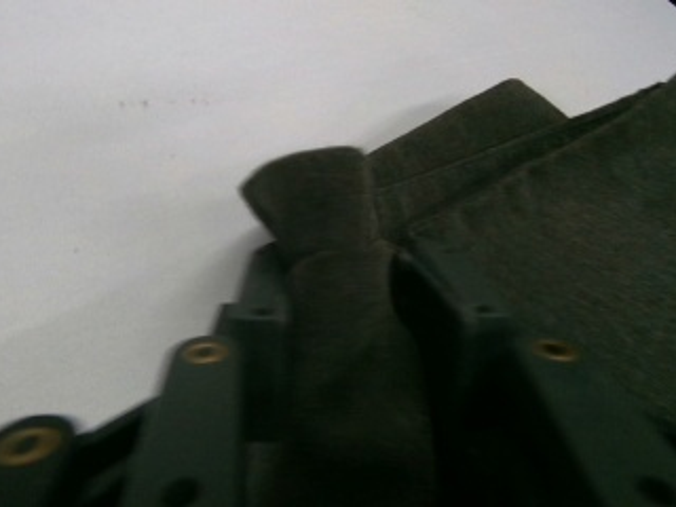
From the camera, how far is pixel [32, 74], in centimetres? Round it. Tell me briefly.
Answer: Pixel [32, 74] sits 12 centimetres from the camera.
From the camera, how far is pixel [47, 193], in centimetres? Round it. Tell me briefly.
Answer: Pixel [47, 193] sits 11 centimetres from the camera.
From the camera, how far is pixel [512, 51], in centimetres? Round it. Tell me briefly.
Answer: Pixel [512, 51] sits 23 centimetres from the camera.
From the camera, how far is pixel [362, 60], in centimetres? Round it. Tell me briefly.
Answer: Pixel [362, 60] sits 18 centimetres from the camera.
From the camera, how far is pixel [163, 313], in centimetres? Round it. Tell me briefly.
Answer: Pixel [163, 313] sits 10 centimetres from the camera.
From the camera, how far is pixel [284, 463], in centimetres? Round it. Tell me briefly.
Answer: Pixel [284, 463] sits 8 centimetres from the camera.
